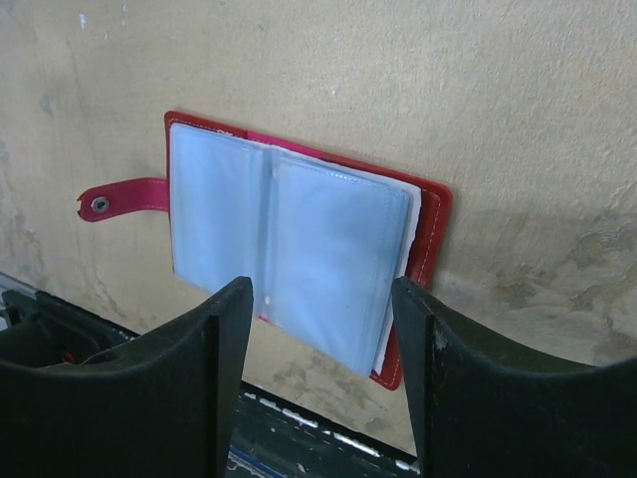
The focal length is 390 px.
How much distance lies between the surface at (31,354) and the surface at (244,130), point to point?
That's roughly 32.8 cm.
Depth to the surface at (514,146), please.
Roughly 13.2 cm from the viewpoint.
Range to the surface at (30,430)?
I'd estimate 4.2 cm.
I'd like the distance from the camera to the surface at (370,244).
Looks like 16.5 cm.
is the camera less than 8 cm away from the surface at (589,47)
no
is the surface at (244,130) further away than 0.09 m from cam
yes
